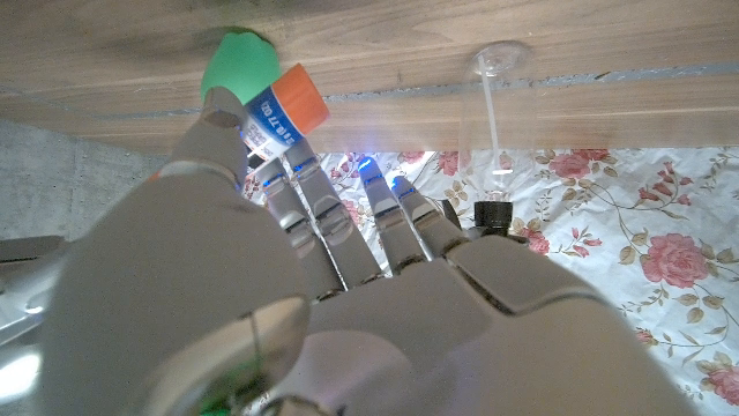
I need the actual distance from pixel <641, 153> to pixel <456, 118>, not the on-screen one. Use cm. 36.4
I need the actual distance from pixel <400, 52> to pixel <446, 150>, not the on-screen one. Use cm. 33.3
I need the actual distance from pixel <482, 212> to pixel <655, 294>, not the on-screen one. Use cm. 41.4
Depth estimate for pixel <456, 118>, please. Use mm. 370
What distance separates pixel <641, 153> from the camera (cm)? 45.3
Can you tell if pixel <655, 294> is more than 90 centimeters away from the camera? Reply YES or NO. NO
